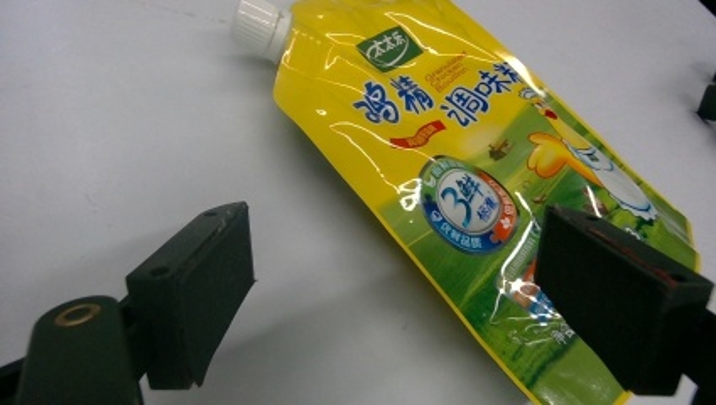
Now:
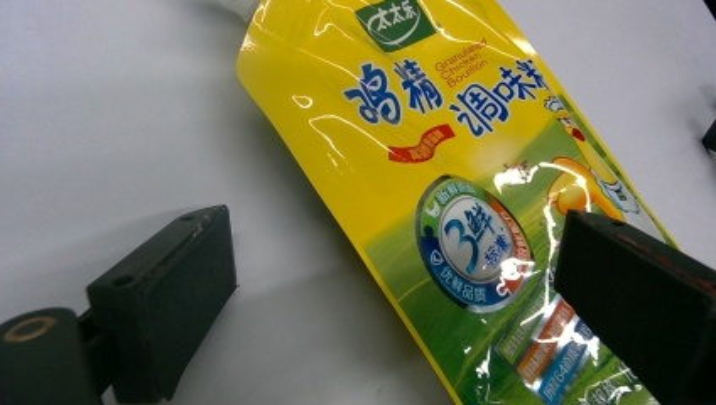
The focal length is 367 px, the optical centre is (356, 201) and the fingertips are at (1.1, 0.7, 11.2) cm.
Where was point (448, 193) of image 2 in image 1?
[441, 168]
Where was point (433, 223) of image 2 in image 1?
[431, 191]
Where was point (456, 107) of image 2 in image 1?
[445, 106]
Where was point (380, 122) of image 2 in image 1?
[383, 122]
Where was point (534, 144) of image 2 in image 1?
[512, 126]
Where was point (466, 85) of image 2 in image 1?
[452, 88]
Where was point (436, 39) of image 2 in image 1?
[424, 57]
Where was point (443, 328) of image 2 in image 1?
[446, 266]
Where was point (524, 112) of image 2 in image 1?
[501, 102]
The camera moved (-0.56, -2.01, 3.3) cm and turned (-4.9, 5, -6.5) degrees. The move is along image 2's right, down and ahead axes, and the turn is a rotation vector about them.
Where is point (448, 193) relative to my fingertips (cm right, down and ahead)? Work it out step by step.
Match in image 1: (441, 168)
Lens distortion: small
Corrected for the turn = (441, 168) rotated by (4.9, -5, 6.5) degrees = (413, 145)
Shift in y = 145 - 193 = -48 px
Pixels from centre = 145 - 201 = -56 px
Depth = (focal length * move down - pixels from centre * move ahead) / shift = (367 * (-2.01) - (-56) * 3.3) / (-48) = (-737.67 - (-184.8)) / (-48) = -552.87 / (-48) = 11.5 cm
Right of the camera = (x - centre x) * depth / focal length = (448 - 356) * 11.5 / 367 = 2.9 cm
Down from the camera = (y - centre y) * depth / focal length = (193 - 201) * 11.5 / 367 = -0.3 cm
Offset = (right, down, depth) - fingertips = (2.9, -0.3, 11.5) - (1.1, 0.7, 11.2) = (1.8, -1.0, 0.3) cm
Would closing now pinch that exact spot? maybe
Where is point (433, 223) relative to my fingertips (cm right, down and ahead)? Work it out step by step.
Match in image 1: (431, 191)
Lens distortion: small
Corrected for the turn = (431, 191) rotated by (4.9, -5, 6.5) degrees = (401, 167)
Shift in y = 167 - 223 = -56 px
Pixels from centre = 167 - 201 = -34 px
Depth = (focal length * move down - pixels from centre * move ahead) / shift = (367 * (-2.01) - (-34) * 3.3) / (-56) = (-737.67 - (-112.2)) / (-56) = -625.47 / (-56) = 11.2 cm
Right of the camera = (x - centre x) * depth / focal length = (433 - 356) * 11.2 / 367 = 2.3 cm
Down from the camera = (y - centre y) * depth / focal length = (223 - 201) * 11.2 / 367 = 0.7 cm
Offset = (right, down, depth) - fingertips = (2.3, 0.7, 11.2) - (1.1, 0.7, 11.2) = (1.2, 0.0, 0.0) cm
Would closing now pinch that exact spot? yes
